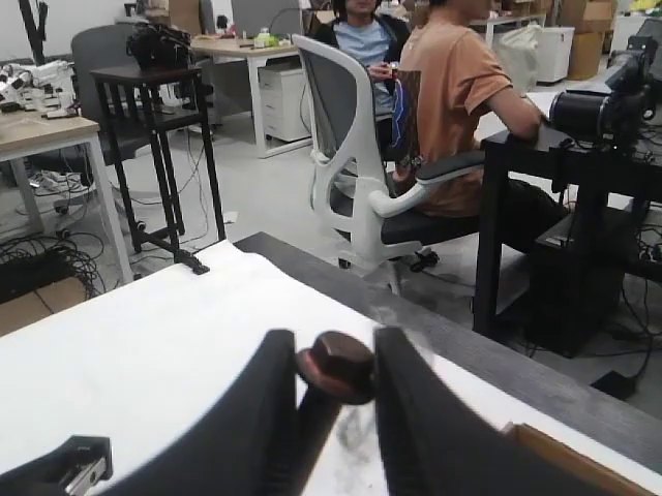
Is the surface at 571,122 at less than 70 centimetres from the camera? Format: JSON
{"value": false}
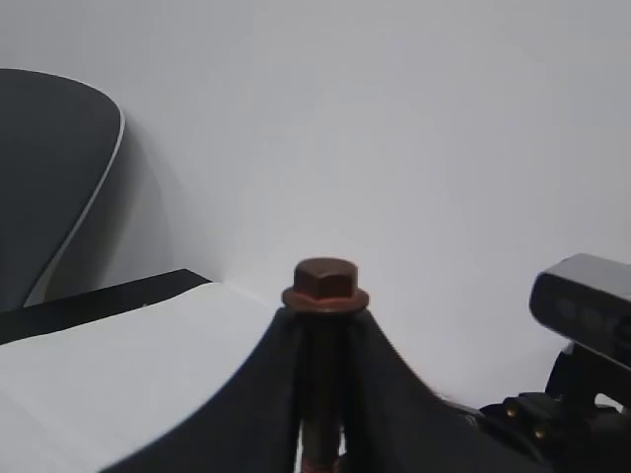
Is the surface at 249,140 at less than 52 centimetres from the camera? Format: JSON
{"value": false}
